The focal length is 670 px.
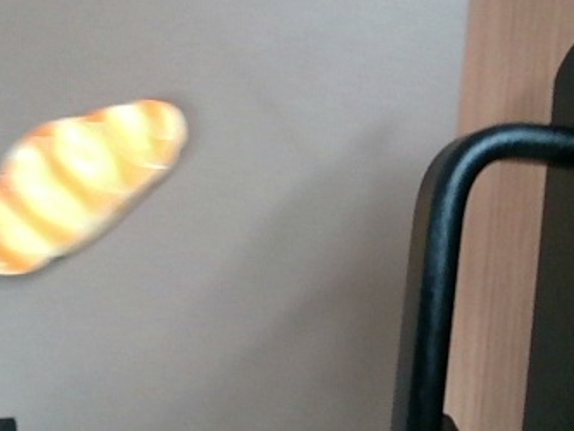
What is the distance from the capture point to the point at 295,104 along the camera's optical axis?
38.4 centimetres

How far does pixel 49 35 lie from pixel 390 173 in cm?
21.2

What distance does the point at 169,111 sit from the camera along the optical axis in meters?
0.36

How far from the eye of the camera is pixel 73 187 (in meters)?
0.34

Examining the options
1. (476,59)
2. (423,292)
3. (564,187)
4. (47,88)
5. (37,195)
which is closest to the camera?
(423,292)

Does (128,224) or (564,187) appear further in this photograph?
(128,224)

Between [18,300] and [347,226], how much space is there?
0.628ft

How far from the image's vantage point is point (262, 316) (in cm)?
38.3

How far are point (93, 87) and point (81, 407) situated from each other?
0.18 metres

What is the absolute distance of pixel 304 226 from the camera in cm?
38.5

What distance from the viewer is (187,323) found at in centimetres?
38.0

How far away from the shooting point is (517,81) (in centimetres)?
20.0

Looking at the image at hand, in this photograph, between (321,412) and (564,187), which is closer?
(564,187)

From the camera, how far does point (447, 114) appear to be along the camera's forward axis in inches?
15.36

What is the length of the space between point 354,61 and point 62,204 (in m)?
0.18

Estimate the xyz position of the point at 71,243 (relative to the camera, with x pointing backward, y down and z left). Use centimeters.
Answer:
(-35.8, 1.5, 11.7)

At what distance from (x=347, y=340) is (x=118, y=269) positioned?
0.14m

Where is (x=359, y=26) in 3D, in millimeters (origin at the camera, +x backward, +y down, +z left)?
(-387, -110, -42)

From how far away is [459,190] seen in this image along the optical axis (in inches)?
5.44

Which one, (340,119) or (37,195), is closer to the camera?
(37,195)

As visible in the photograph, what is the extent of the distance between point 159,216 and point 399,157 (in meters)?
0.14

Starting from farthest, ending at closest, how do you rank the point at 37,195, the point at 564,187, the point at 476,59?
the point at 37,195
the point at 476,59
the point at 564,187

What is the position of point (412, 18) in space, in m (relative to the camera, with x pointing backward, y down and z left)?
(-0.389, -0.116, -0.073)
